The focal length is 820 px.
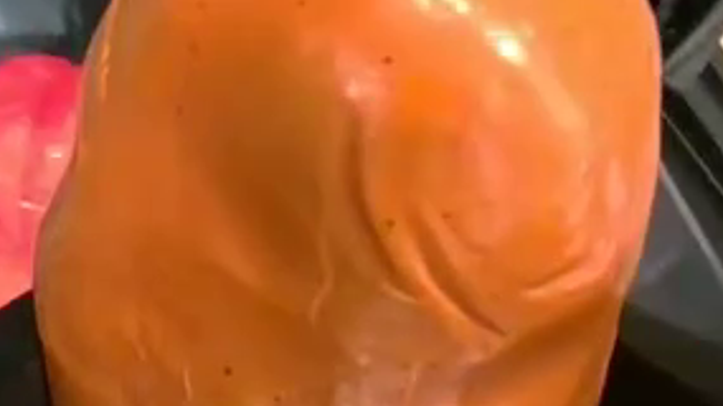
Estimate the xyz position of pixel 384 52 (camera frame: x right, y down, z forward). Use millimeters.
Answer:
(2, -13, 70)

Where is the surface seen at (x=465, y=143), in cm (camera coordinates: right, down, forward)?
(0.8, -0.5, 7.2)

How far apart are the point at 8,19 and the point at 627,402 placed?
0.667ft

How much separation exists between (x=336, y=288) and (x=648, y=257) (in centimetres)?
25.6

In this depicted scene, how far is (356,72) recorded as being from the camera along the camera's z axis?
0.070 m

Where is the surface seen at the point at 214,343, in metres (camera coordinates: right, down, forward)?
(-0.014, 0.013, 0.077)

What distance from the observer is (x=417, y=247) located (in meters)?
0.072

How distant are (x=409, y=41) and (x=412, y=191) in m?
0.013

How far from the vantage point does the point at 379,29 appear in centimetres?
7.0

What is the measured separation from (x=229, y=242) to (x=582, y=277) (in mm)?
32

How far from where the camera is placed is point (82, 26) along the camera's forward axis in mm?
233

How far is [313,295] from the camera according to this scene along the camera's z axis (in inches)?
2.89

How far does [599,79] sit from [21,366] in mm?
61

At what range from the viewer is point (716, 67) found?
0.907 ft

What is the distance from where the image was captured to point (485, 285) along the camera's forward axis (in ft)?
0.243

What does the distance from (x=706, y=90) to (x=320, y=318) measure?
0.239 metres

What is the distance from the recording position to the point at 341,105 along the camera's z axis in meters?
0.070

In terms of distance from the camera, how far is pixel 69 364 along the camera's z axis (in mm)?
83
